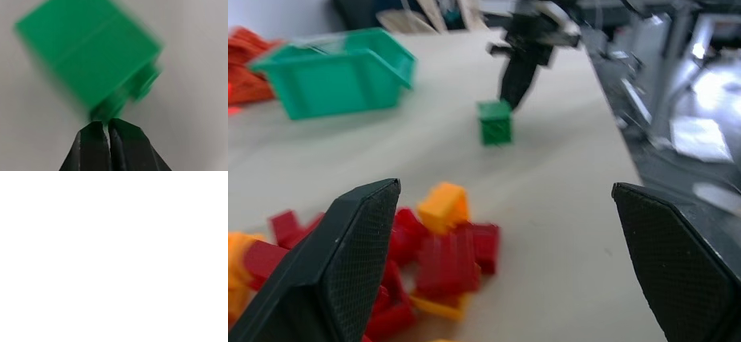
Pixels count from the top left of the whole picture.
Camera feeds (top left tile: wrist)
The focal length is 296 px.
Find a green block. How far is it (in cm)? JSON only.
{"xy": [87, 47], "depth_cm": 9.3}
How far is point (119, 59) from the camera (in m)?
0.092
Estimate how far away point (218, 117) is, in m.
0.116
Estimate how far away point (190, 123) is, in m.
0.115
